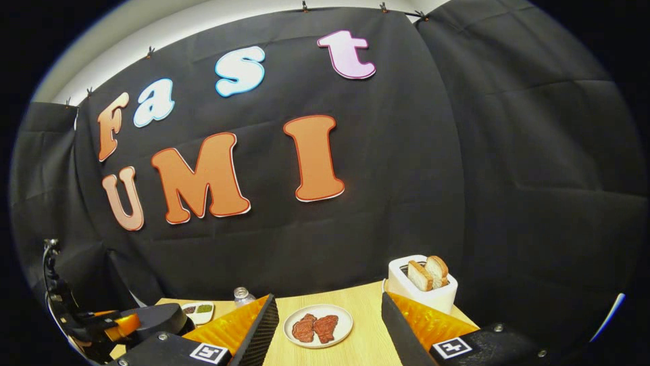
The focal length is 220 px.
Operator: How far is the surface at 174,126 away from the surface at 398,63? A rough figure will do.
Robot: approx 34 in
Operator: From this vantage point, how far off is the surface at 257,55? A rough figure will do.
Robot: The surface at 257,55 sits about 25 in away.
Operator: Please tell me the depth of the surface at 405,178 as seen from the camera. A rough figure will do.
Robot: Depth: 28 in.
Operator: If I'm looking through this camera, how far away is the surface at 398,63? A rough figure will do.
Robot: Depth: 27 in.
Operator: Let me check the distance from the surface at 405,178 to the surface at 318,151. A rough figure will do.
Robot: Around 12 in.
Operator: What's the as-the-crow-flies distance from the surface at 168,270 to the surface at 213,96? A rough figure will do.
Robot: The distance is about 32 in.
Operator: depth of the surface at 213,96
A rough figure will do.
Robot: Estimated at 25 in.
